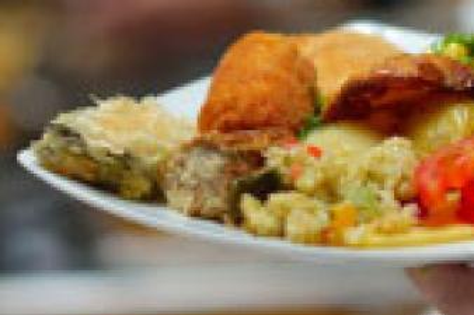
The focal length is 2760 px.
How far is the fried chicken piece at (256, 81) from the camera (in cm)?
100.4
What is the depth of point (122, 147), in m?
0.97
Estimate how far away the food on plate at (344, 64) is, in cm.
106.2
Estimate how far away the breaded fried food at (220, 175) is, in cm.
95.9
